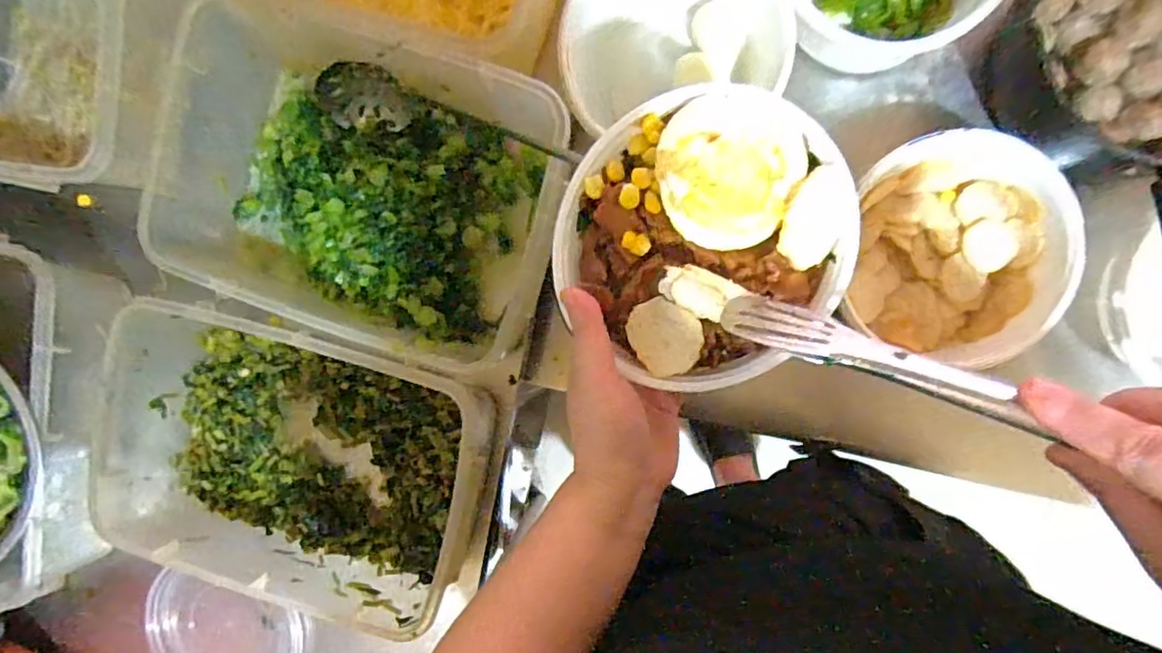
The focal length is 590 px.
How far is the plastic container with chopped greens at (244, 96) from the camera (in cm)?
49.0
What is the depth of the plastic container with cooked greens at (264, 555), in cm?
51.8
